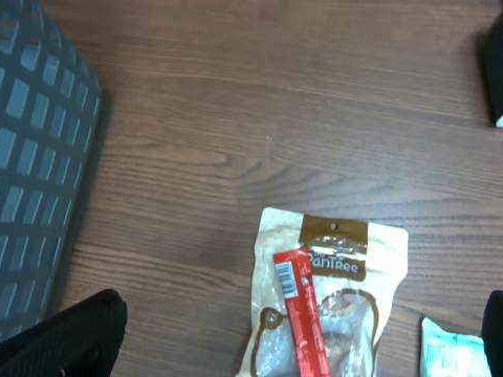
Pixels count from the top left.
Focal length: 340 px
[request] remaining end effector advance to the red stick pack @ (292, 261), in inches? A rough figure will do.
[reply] 8 inches.
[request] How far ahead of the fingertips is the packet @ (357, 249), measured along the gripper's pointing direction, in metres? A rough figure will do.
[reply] 0.21 metres.
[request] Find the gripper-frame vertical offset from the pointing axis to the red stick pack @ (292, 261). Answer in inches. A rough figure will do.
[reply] Down: 5 inches.
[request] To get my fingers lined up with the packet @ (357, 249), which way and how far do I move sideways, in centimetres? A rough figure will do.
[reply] Right: 6 centimetres.
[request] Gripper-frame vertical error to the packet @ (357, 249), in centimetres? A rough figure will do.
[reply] Down: 13 centimetres.
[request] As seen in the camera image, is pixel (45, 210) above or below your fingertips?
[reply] Above.
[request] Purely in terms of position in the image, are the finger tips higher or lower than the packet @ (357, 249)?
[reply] Lower.
